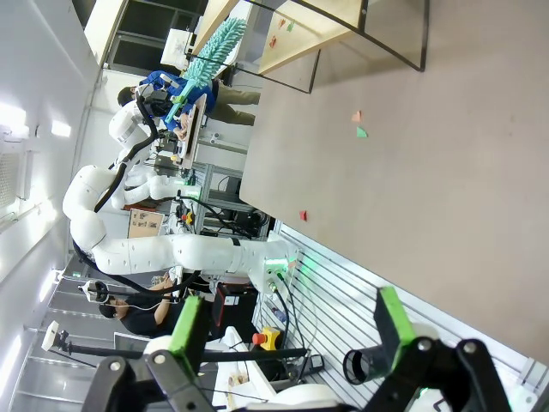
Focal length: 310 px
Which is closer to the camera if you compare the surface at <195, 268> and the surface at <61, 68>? The surface at <195, 268> is nearer the lens.
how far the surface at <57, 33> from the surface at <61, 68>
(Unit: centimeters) Estimated: 65.9 centimeters.
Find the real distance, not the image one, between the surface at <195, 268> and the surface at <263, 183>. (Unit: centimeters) approx 35.2 centimeters
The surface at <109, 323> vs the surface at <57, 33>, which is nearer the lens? The closer one is the surface at <57, 33>.
